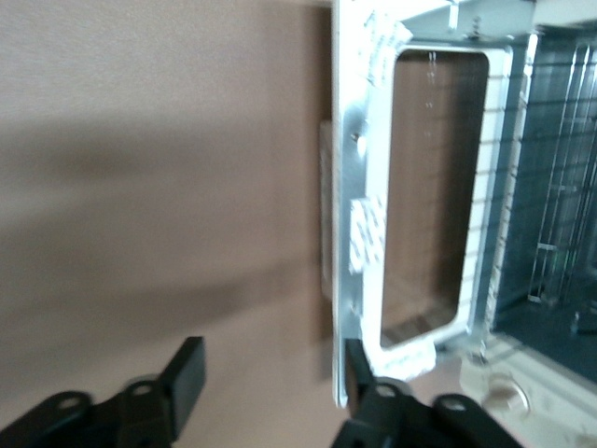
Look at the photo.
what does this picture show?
it shows a black robot gripper near an open toaster oven with a glass door and wire racks on a tan surface.
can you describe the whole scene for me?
a small oven that looks like a toaster oven sits on a plain tan surface with its glass-windowed door open, showing wire racks inside. there's a round pale knob on its front panel. two black gripper fingers reach in from the bottom of the view, and the picture is a bit blurry.
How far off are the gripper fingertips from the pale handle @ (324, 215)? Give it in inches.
5.1 in from the fingertips.
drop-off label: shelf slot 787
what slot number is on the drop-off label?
the label says slot 787.
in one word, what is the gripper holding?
nothing
